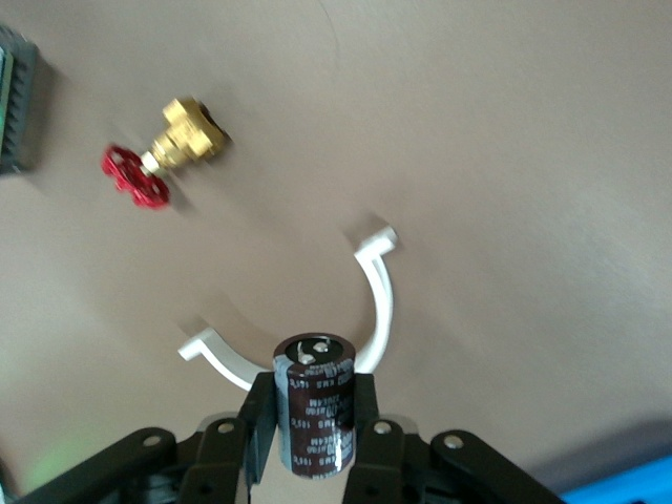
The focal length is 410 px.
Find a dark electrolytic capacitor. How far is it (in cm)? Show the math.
Location: (313, 362)
Edge pixels: (314, 333), (314, 478)
Apparent span = 478 - 333 = 145 px
Physical span ≈ 5.3 cm
Depth = focal length · physical span / apparent span = 410 · 5.3 / 145 = 15.0 cm
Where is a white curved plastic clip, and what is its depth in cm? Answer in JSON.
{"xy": [208, 345], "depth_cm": 32.6}
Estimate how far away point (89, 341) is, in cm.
37.9
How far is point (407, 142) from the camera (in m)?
0.261
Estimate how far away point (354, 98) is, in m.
0.258
